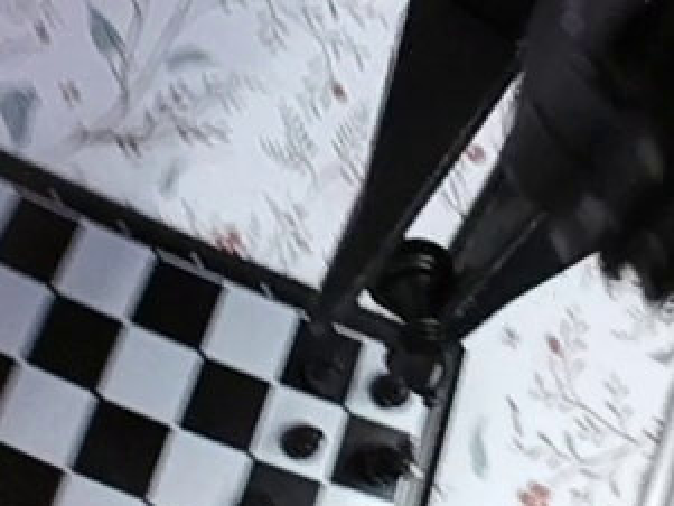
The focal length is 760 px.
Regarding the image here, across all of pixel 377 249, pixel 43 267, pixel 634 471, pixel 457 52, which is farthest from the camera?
pixel 634 471

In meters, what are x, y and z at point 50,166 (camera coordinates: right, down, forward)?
(-0.128, -0.036, 0.323)

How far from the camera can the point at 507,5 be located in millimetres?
120

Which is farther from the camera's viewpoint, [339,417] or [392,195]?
[339,417]

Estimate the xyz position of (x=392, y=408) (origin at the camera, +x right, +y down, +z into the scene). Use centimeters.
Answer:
(2.3, 6.6, 31.7)

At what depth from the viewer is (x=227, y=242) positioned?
33.8 cm

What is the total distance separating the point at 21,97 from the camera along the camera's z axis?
1.080 feet

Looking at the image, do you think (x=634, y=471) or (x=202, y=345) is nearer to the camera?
(x=202, y=345)

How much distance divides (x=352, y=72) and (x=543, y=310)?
15.7 centimetres

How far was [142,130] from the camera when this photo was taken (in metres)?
0.343

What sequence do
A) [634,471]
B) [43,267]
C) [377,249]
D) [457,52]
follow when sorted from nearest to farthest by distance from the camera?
[457,52], [377,249], [43,267], [634,471]

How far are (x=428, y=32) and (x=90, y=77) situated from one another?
259 millimetres

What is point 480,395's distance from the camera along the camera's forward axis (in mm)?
348

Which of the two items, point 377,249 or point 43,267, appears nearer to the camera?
point 377,249

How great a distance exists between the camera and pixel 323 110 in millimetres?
377

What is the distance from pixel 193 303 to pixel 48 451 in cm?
8.4

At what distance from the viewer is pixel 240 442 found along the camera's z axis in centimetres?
29.2

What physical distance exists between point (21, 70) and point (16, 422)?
0.164 metres

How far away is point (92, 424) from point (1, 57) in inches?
7.01

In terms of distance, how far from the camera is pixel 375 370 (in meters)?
0.321

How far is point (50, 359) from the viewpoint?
0.280 m

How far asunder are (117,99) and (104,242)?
79mm

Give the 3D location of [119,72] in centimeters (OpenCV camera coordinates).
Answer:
(-10.5, -8.4, 34.9)
